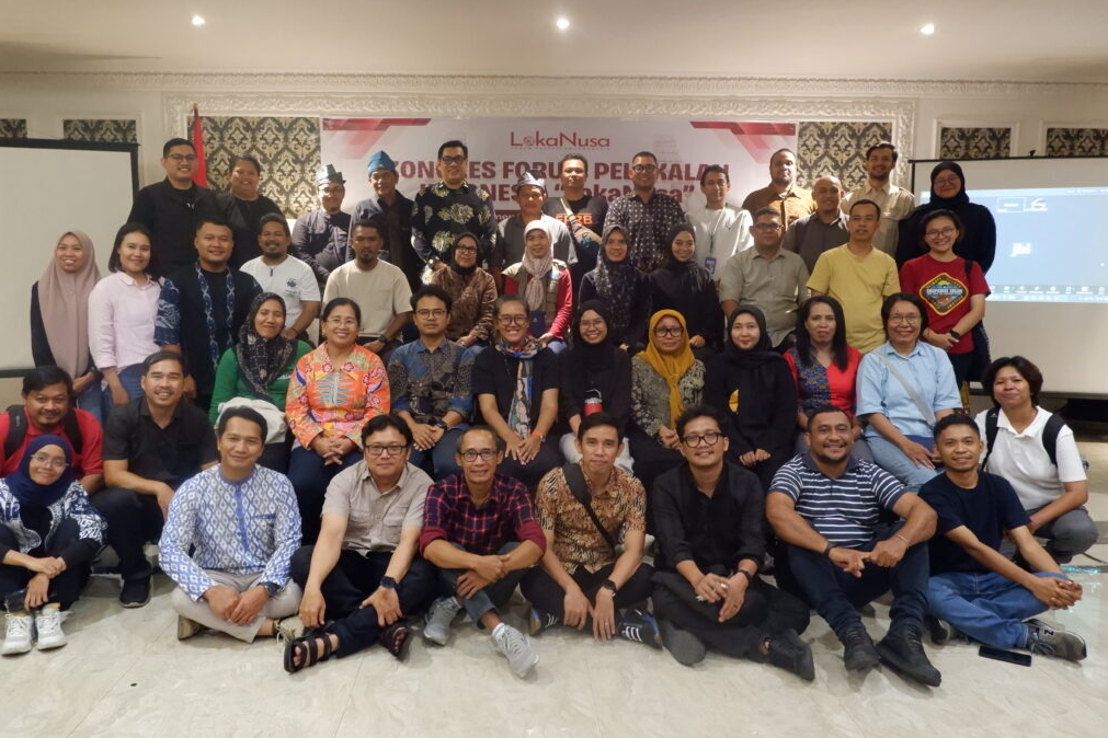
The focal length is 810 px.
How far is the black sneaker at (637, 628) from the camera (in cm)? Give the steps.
Edge pixels: (617, 624), (661, 639)
True span across the view ≈ 17.4 cm
Apparent span = √((661 - 617)² + (639 - 624)²) = 46 px
Distance = focal length × true span / apparent span = 810 × 17.4 / 46 = 306.4 cm
